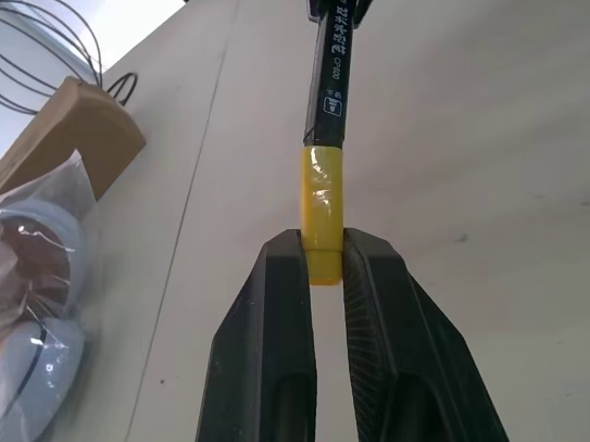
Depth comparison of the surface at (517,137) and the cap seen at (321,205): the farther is the surface at (517,137).
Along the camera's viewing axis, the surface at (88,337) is 327 mm out.
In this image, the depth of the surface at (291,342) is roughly 63 mm.
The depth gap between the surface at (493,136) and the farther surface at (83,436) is 79 mm.
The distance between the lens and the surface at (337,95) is 113 mm.
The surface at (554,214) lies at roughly 157 mm from the camera.
